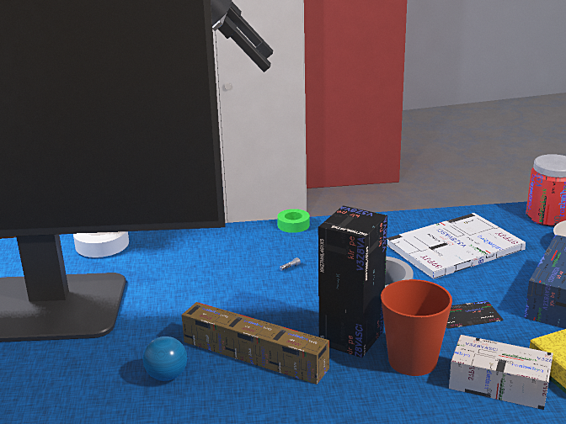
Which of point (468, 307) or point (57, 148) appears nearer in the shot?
point (57, 148)

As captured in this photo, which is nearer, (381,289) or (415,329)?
(415,329)

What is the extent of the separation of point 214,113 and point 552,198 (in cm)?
64.0

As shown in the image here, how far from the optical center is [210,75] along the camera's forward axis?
103.0 cm

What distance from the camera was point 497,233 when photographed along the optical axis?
1.333m

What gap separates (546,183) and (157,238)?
67.8 cm

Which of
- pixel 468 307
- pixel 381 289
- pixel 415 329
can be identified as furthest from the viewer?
pixel 468 307

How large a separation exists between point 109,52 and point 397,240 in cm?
57.7

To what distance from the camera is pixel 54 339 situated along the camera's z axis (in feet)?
3.628

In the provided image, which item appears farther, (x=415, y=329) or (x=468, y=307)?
(x=468, y=307)

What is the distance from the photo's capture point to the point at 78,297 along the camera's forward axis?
3.904ft

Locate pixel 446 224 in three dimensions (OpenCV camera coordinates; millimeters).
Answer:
(286, 21, 1369)

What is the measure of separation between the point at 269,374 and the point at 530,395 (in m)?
0.325

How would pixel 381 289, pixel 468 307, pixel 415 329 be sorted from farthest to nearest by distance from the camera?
pixel 468 307 → pixel 381 289 → pixel 415 329

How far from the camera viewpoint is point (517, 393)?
0.954 metres

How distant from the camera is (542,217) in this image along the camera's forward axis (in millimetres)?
1372

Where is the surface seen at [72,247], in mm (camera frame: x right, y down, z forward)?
(-365, 62, 1354)

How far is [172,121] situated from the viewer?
105.6 cm

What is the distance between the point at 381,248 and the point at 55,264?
483mm

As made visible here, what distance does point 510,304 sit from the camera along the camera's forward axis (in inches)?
45.63

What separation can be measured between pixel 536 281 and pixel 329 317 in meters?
0.298

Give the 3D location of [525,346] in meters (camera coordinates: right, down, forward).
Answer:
(0.330, 0.183, 1.067)

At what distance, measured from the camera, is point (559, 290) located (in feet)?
3.547
